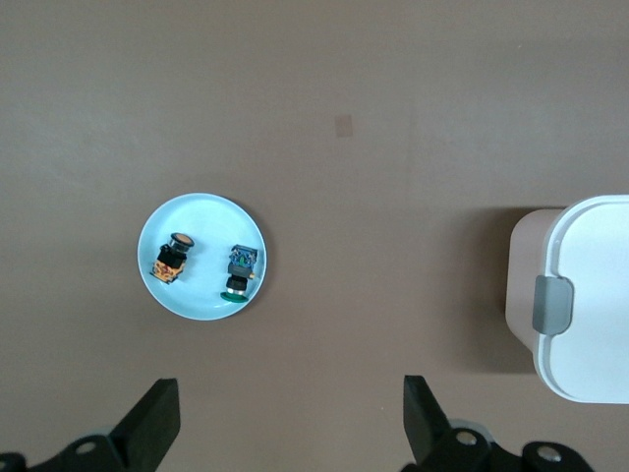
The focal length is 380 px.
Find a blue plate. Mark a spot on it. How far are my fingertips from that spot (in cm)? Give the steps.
Where the fingertips would meet: at (293, 384), depth: about 16.4 cm
Blue plate: at (212, 220), depth: about 55.2 cm
Ahead = object depth - fingertip depth = 55.2 - 16.4 = 38.8 cm
Right of the fingertips: about -14.2 cm
Down from the fingertips: about -9.1 cm
Distance = sqrt(ahead^2 + right^2 + down^2) = sqrt(38.8^2 + (-14.2)^2 + (-9.1)^2) = 42.3 cm
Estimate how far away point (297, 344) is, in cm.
57.9
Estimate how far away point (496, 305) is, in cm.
56.9
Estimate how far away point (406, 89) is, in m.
0.528
